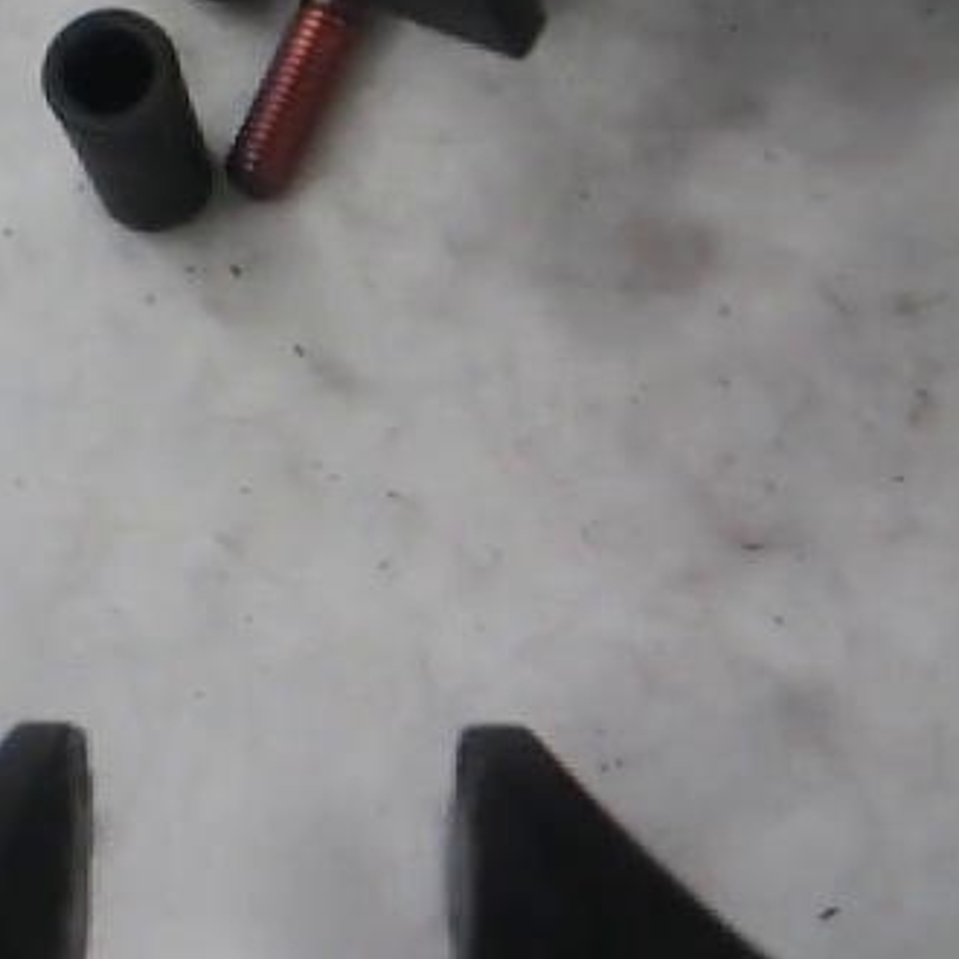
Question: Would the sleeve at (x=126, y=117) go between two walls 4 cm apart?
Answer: yes

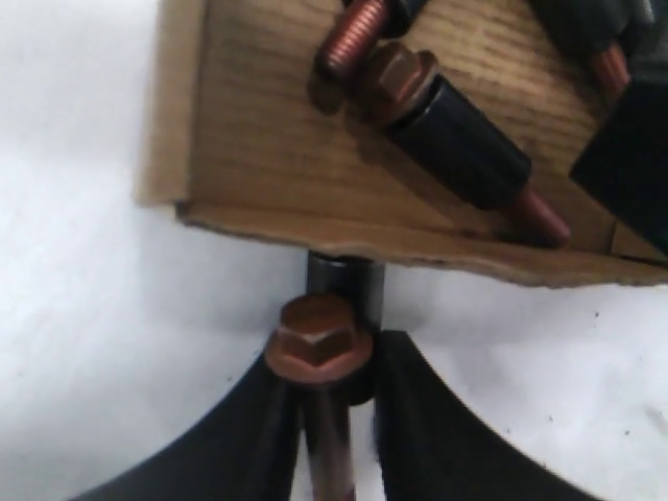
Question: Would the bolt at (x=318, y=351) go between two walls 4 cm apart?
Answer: yes

